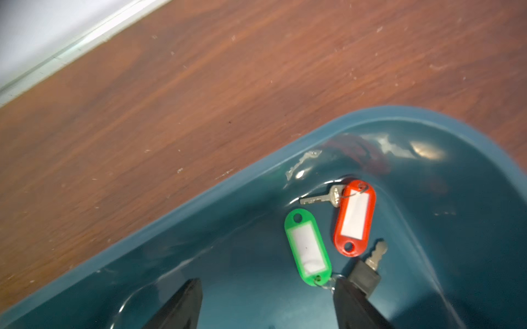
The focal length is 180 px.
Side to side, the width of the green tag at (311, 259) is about 2.0 centimeters.
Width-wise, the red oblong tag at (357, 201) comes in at 2.0 centimeters.
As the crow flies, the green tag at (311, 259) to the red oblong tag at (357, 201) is 4.6 centimeters.
